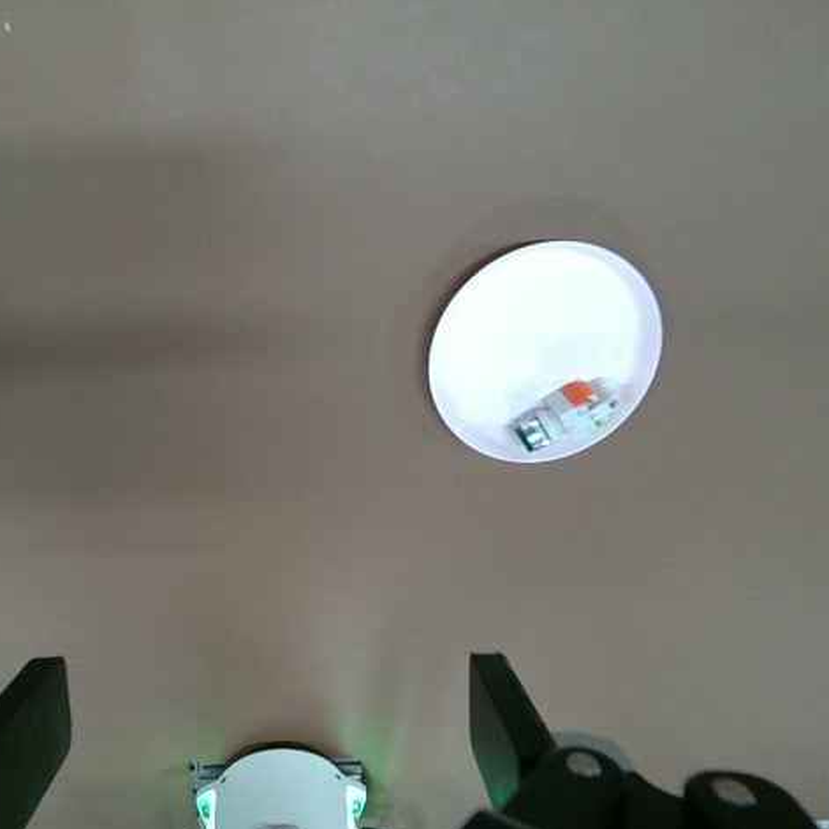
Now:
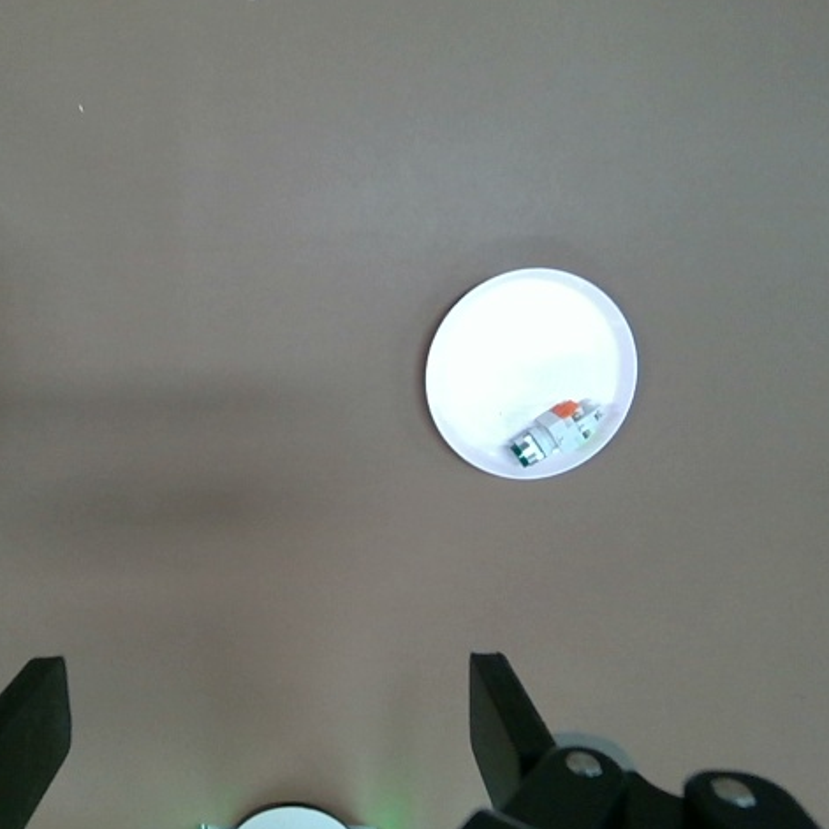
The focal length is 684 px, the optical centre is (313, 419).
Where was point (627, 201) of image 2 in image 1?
[675, 157]
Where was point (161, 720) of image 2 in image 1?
[149, 679]
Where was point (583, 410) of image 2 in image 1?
[598, 398]
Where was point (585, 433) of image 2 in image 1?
[597, 422]
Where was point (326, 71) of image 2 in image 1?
out of view
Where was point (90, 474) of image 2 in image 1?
[58, 456]
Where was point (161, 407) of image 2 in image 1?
[132, 387]
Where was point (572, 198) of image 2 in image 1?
[612, 152]
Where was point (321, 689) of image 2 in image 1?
[308, 649]
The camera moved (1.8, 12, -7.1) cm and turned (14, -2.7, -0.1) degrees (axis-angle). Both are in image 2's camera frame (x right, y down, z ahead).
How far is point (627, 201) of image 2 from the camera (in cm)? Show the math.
Match in image 1: (675, 157)
Lens distortion: small
Corrected for the turn = (675, 157) rotated by (-14, 2.7, 0.1) degrees = (694, 332)
Disparity in y = 332 − 201 = 131 px
Pixels from centre = 332 − 419 = -87 px
Depth = (focal length × move down − pixels from centre × move ahead) ÷ disparity = (684 × 12 − (-87) × (-7.1)) ÷ 131 = (8208 − 617.7) ÷ 131 = 7590.3 ÷ 131 = 57.9 cm
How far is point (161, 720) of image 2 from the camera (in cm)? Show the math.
Match in image 1: (149, 679)
Lens distortion: small
Corrected for the turn = (149, 679) rotated by (-14, 2.7, 0.1) degrees = (162, 890)
Disparity in y = 890 − 720 = 170 px
Pixels from centre = 890 − 419 = 471 px
Depth = (focal length × move down − pixels from centre × move ahead) ÷ disparity = (684 × 12 − 471 × (-7.1)) ÷ 170 = (8208 − (-3344.1)) ÷ 170 = 11552.1 ÷ 170 = 68.0 cm
